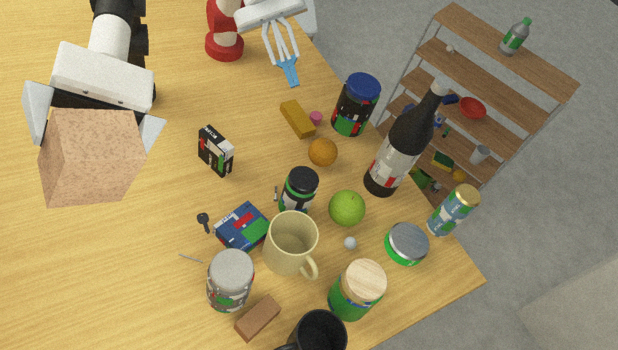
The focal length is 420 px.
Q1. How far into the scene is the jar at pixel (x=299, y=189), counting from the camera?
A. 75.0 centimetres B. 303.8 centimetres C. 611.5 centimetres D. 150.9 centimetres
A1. A. 75.0 centimetres

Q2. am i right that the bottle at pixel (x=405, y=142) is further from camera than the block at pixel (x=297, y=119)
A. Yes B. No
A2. B. No

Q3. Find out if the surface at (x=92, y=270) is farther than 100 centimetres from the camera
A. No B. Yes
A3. A. No

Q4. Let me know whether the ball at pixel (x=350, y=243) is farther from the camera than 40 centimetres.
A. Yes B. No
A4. A. Yes

